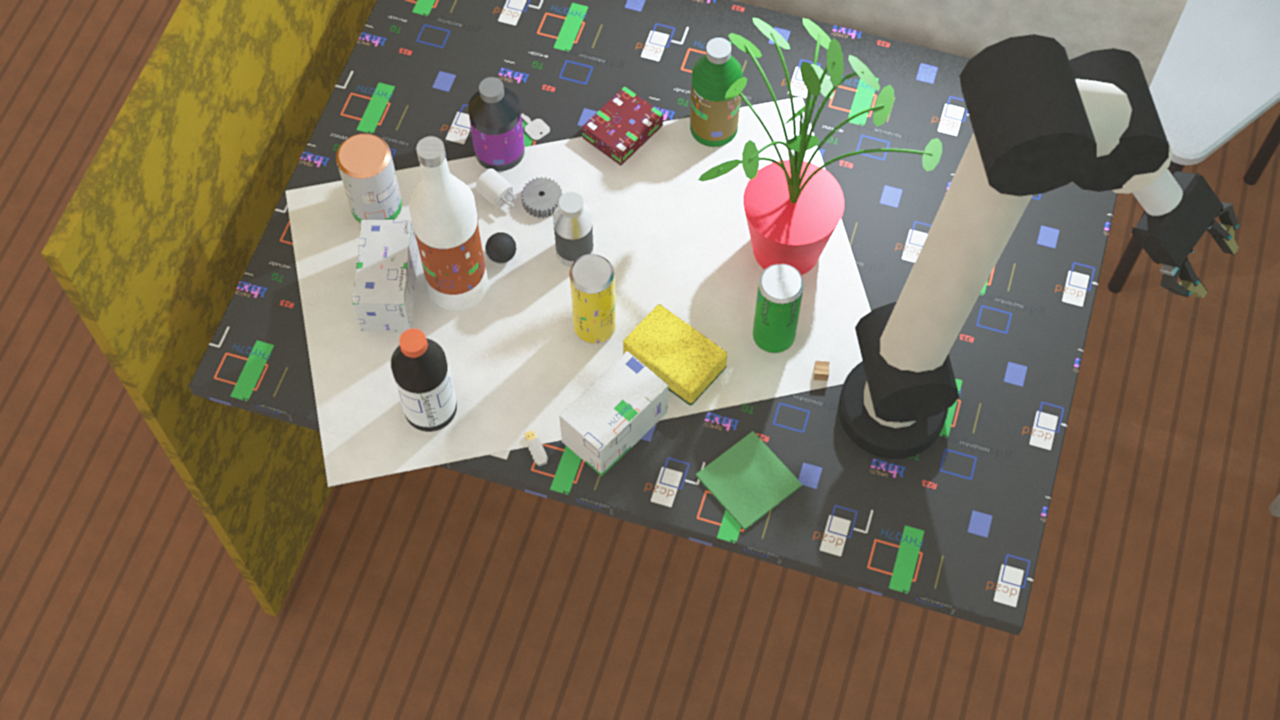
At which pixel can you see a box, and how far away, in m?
(622, 126), 2.185 m

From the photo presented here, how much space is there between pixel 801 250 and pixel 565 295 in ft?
0.993

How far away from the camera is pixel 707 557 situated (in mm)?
2913

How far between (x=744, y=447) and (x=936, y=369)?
10.48 inches

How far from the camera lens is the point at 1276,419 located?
9.940 feet

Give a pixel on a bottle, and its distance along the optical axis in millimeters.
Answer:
(572, 228), 2044 millimeters

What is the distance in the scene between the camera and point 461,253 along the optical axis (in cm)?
197.9

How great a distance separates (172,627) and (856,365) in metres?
1.423

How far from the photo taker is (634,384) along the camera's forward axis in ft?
6.437

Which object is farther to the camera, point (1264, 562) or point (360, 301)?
point (1264, 562)

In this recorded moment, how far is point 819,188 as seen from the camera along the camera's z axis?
204.2 centimetres

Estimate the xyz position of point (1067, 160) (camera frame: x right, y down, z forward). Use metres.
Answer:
(0.375, -0.175, 1.473)

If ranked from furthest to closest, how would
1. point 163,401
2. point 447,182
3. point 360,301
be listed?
point 163,401
point 360,301
point 447,182

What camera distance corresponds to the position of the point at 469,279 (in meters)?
2.037

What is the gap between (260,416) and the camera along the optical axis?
2531 mm

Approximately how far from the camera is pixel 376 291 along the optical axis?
2022 mm

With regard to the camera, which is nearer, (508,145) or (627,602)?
(508,145)

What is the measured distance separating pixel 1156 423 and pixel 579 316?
1.435m

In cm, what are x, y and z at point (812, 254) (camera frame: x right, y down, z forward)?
(21.1, -12.9, 205.2)
